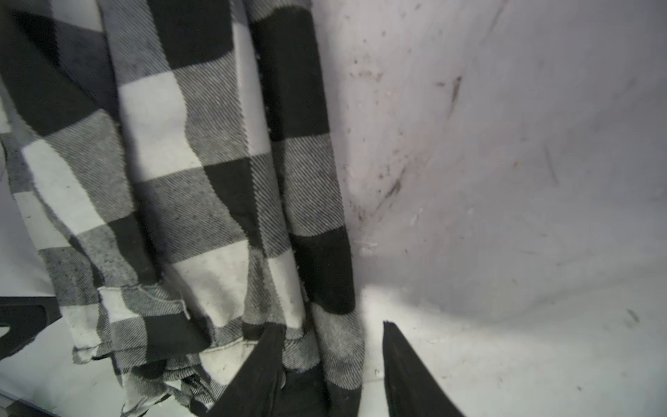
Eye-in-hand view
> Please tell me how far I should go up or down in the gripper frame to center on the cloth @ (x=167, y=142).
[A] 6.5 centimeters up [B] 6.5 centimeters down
A
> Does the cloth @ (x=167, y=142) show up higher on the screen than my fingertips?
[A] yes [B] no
A
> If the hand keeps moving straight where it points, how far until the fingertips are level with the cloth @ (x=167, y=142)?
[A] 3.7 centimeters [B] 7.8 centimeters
A
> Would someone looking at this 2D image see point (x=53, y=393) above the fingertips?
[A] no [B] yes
A
